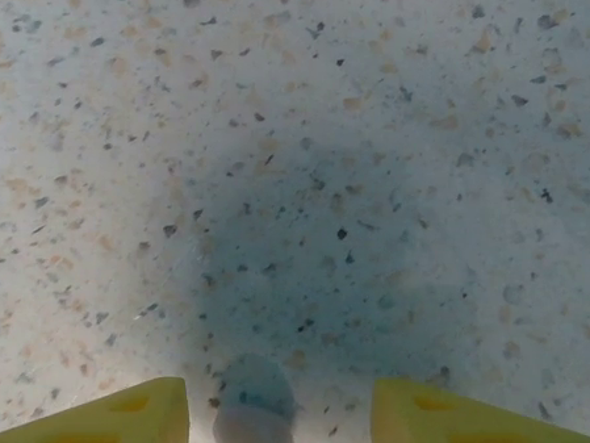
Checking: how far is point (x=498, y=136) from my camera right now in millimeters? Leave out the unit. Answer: 104
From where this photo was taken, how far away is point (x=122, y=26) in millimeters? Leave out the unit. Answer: 109
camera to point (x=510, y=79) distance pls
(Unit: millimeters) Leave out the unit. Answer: 103
